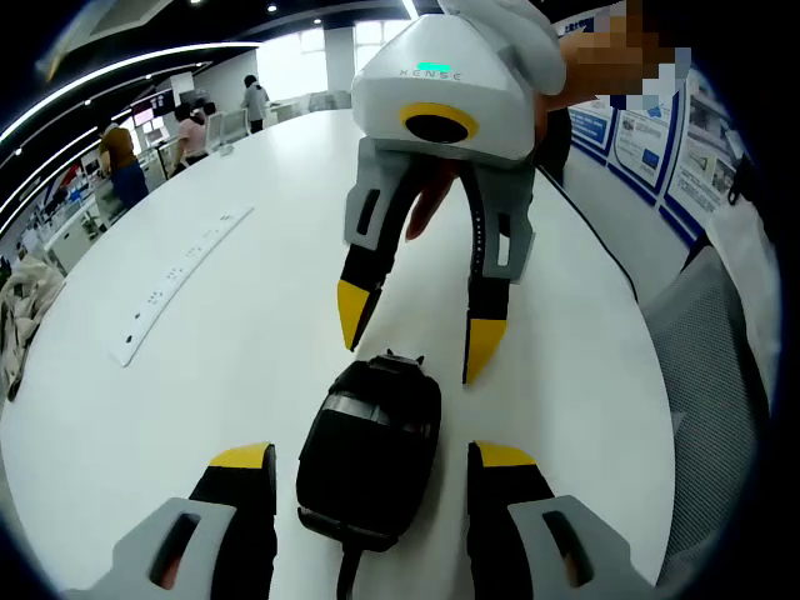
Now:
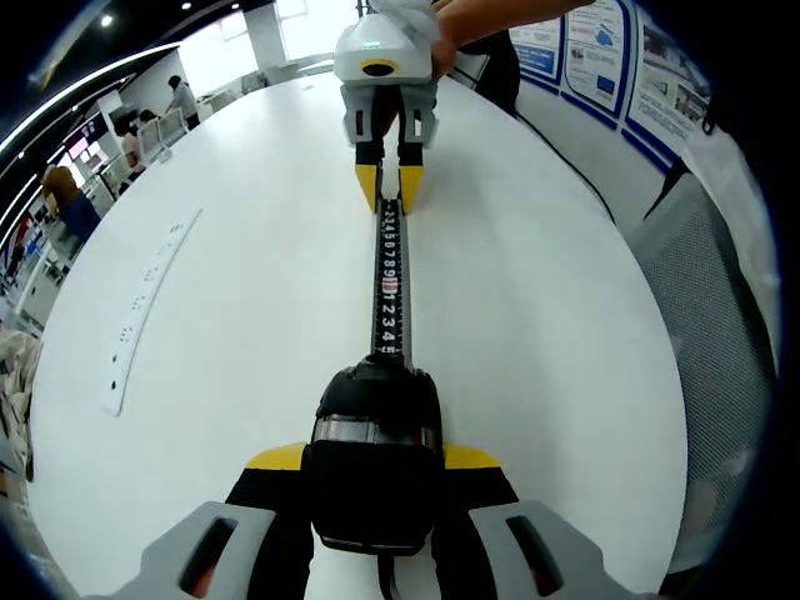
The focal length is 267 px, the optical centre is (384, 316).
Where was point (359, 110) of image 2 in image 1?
moved
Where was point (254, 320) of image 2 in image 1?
[282, 318]
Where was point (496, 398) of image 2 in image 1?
[494, 434]
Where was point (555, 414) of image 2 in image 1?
[548, 460]
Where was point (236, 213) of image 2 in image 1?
[286, 220]
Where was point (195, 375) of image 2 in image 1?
[212, 352]
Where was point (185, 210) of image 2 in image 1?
[236, 205]
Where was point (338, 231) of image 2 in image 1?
hidden
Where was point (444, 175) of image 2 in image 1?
hidden
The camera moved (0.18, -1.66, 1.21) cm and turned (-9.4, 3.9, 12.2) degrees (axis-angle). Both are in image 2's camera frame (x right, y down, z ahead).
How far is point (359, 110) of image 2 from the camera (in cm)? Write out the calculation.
Same point in image 1: it moved, so can't triangulate
Depth by eye: about 19.1 cm
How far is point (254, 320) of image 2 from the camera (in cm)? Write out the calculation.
Same point in image 1: (282, 318)
Lens distortion: too large to triangulate
Depth by eye: about 19.4 cm
